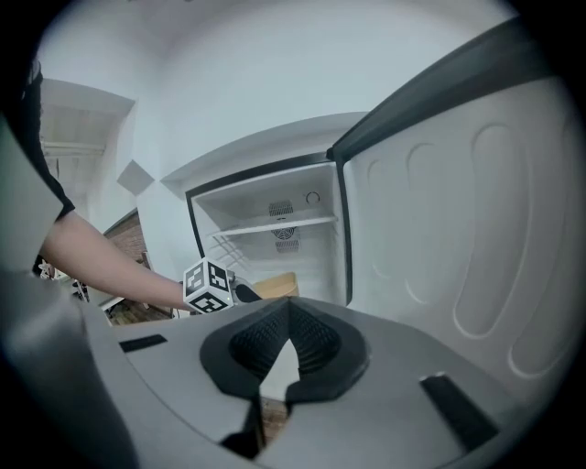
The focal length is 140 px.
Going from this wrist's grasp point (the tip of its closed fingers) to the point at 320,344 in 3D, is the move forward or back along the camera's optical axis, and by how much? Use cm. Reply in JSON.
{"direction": "back", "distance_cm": 4.2}

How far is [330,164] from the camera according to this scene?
0.807ft

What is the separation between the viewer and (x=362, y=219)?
0.180 meters

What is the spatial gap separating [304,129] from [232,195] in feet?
1.461

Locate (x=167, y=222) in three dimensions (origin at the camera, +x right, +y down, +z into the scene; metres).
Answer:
(-0.825, -0.062, 0.730)

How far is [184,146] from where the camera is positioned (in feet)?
1.855

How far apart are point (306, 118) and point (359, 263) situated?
55.1cm

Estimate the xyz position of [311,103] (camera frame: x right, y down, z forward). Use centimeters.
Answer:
(7.8, -50.4, 42.8)

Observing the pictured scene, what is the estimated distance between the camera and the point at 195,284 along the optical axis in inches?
7.87

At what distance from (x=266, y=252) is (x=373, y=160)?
0.487m

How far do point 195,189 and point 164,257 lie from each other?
0.807 metres

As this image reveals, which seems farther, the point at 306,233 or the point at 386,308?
the point at 306,233

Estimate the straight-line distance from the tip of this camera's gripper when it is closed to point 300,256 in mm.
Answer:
429

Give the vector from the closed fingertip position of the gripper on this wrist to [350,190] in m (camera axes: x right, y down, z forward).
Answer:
(0.088, -0.111, 0.075)

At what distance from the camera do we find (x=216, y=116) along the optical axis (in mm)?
499

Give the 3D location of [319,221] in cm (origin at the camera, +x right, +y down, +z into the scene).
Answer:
(6.3, -2.4, 31.9)

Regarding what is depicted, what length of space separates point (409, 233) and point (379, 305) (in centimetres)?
12.2

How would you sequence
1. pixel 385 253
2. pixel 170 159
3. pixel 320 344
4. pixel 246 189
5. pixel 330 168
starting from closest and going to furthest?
pixel 320 344
pixel 385 253
pixel 330 168
pixel 246 189
pixel 170 159

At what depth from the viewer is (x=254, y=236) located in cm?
54.3

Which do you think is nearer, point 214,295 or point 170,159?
point 214,295

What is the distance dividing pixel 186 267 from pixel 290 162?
40.22 inches

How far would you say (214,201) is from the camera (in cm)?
38.1

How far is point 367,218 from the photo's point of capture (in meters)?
0.173

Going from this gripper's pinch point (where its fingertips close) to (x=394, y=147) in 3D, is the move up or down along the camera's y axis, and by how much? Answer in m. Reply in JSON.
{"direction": "up", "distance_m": 0.132}

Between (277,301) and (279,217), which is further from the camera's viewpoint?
(279,217)

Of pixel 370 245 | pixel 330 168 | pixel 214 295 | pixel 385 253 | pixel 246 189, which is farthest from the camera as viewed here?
pixel 246 189

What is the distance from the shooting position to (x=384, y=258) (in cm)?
15.4
